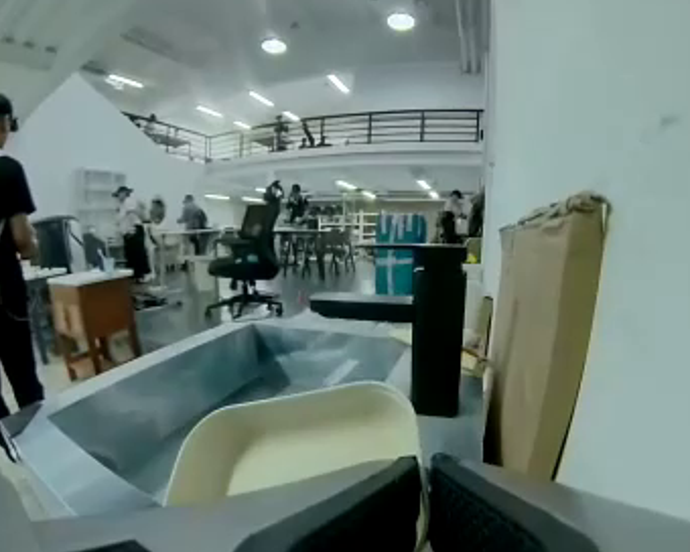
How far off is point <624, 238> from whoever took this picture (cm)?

~8.0 cm

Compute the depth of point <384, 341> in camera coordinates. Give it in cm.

~52.7 cm

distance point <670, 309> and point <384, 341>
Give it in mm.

~489 mm

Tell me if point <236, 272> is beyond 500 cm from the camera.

no

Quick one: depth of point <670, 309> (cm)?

~5.1 cm

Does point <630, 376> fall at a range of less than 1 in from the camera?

no

